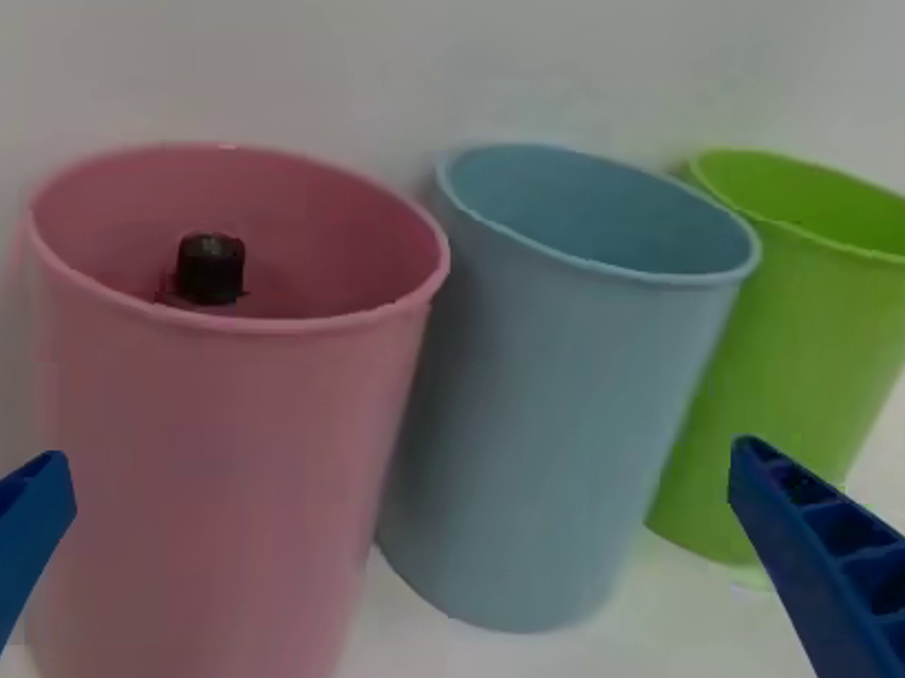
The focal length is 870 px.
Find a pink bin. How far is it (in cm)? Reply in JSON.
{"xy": [217, 484], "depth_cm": 30.5}
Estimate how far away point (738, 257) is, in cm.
42.9
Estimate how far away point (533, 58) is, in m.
0.478
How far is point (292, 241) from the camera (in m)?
0.422
